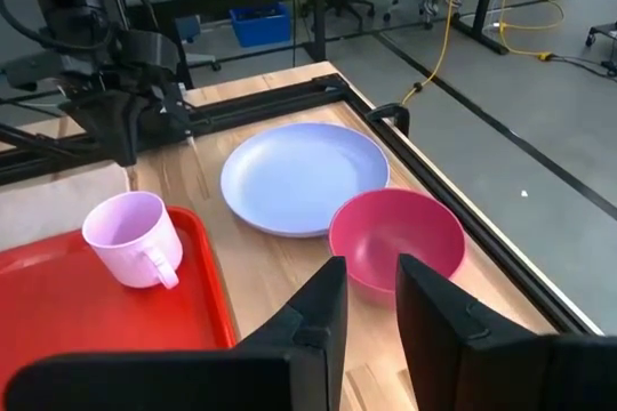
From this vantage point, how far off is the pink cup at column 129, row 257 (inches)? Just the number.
15.8
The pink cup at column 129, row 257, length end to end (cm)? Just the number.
11.5
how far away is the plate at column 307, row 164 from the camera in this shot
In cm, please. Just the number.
61.9
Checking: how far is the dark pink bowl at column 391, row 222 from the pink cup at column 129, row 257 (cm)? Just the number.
30.4
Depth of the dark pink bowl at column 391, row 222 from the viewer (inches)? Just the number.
18.4
